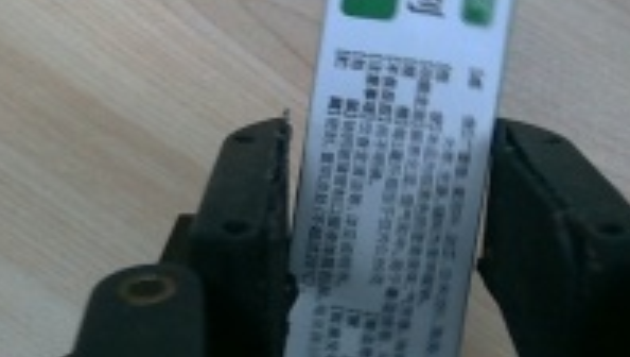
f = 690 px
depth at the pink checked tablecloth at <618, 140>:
Can't see any pink checked tablecloth
white box position in the image:
<421, 68>
